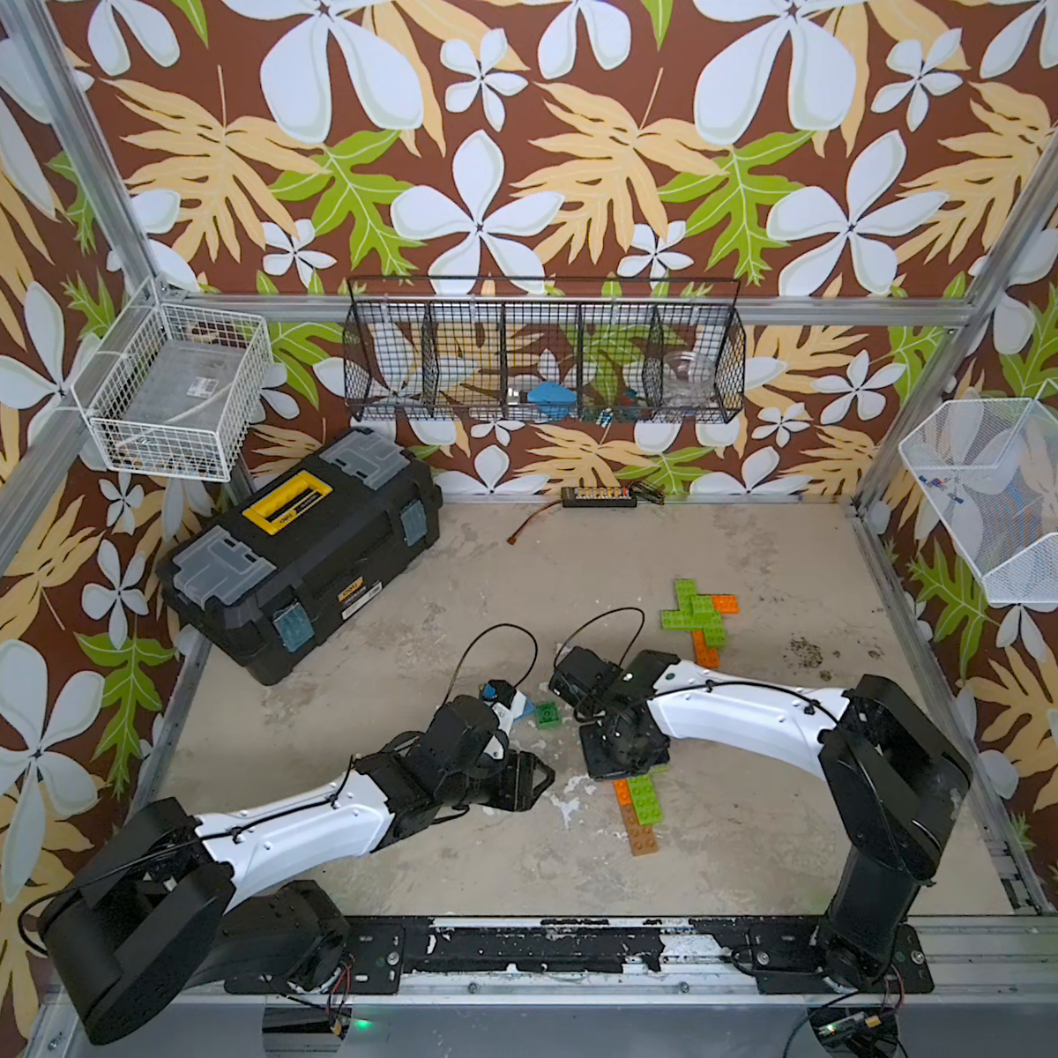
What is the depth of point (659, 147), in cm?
79.6
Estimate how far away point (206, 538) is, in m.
0.928
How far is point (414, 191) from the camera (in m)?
0.838
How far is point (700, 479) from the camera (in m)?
1.244
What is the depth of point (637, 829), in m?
0.848
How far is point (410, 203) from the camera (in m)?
0.847
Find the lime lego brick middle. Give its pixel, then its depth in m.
(679, 620), 1.045 m
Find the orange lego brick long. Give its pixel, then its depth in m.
(703, 654), 1.015 m
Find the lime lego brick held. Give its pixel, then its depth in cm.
(696, 612), 103.3 cm
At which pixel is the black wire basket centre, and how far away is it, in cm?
(475, 350), 99.4 cm
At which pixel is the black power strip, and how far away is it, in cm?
(572, 495), 122.8 cm
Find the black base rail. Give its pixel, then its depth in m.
(775, 956), 0.756 m
